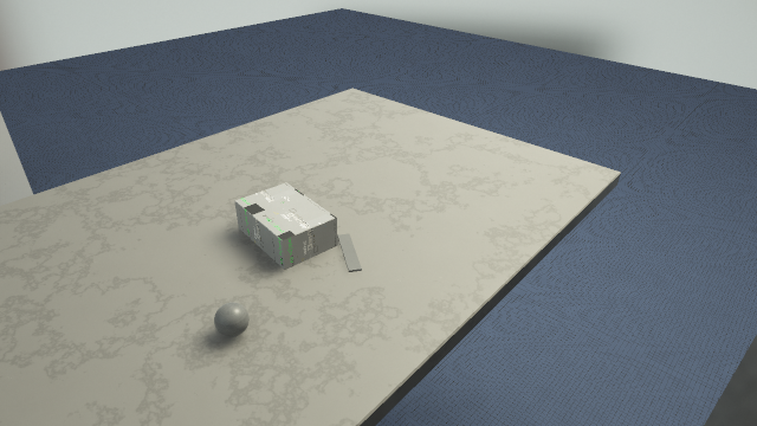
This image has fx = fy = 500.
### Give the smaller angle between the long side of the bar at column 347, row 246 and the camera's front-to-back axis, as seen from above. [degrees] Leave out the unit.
15

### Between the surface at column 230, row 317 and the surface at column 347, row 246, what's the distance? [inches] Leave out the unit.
9

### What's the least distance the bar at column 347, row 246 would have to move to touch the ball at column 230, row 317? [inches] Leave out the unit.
6

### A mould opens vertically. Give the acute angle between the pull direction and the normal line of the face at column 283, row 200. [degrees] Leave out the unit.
0

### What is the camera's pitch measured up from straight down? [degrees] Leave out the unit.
58

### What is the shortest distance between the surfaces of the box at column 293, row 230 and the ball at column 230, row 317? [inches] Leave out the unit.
4

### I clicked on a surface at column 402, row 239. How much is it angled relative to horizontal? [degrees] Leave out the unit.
0

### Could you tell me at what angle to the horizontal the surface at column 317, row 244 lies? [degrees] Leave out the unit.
90

